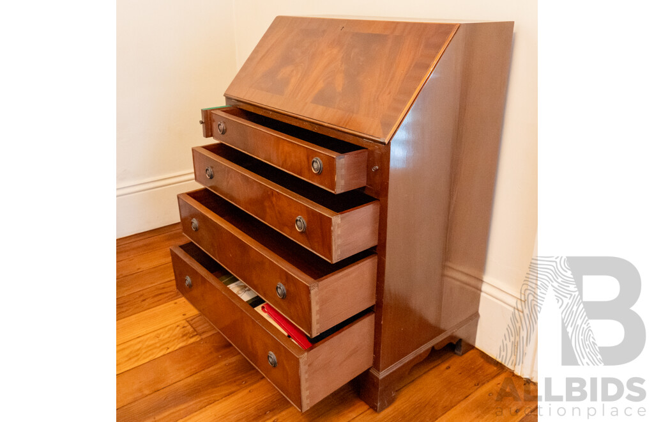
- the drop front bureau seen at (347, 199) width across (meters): 0.82
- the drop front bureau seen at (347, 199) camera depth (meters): 1.91
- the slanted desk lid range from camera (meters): 1.80
